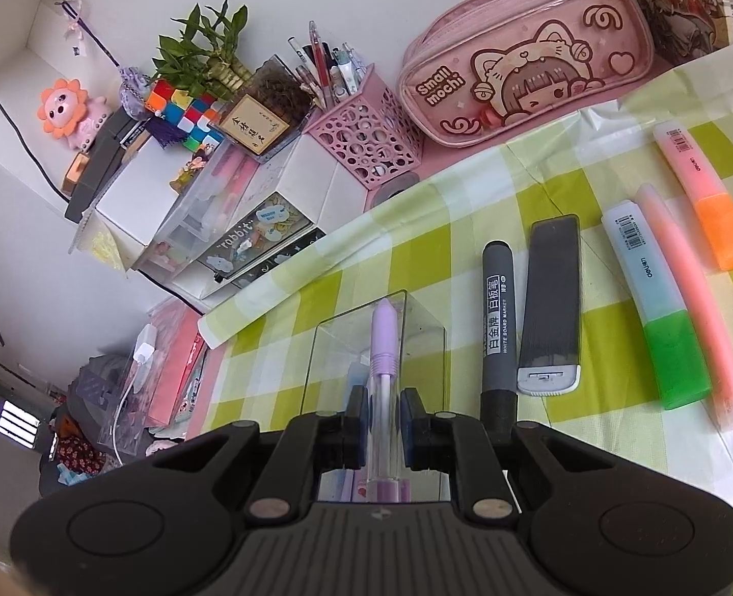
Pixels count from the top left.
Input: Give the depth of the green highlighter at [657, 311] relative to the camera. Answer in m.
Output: 0.129 m or so.
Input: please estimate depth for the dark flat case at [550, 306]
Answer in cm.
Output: That's 17.9 cm.
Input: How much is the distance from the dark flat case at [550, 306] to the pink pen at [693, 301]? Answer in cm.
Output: It's about 7.6 cm.
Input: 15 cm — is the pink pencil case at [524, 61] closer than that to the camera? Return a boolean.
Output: false
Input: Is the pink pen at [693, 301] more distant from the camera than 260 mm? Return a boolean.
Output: false
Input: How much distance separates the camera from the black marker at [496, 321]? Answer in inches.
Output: Looks like 7.3 in.
